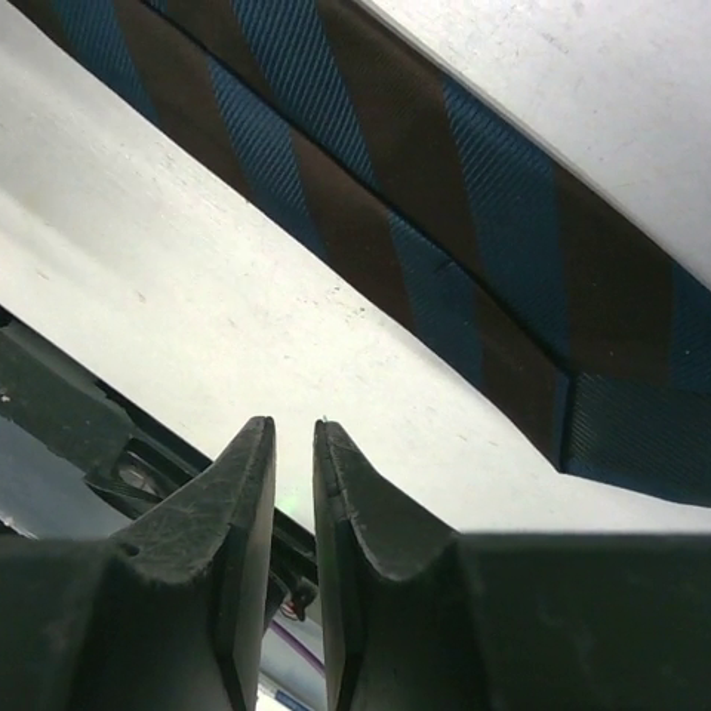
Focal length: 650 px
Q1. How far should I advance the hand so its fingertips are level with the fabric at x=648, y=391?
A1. I'd say 1.1cm.

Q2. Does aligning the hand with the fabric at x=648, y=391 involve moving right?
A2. yep

